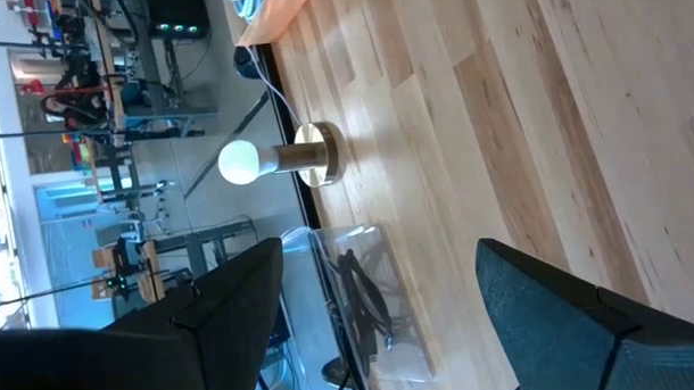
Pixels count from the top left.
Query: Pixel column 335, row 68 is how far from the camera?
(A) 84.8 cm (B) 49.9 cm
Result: (B) 49.9 cm
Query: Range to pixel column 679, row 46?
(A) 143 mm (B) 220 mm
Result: (B) 220 mm
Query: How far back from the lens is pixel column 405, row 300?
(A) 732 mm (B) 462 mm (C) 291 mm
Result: (B) 462 mm
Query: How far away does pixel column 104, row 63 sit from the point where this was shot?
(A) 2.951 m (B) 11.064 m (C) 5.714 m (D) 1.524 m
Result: (A) 2.951 m
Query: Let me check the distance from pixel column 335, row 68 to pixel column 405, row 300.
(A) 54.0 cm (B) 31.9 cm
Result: (B) 31.9 cm
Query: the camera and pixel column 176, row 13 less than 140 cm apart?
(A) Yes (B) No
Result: (B) No
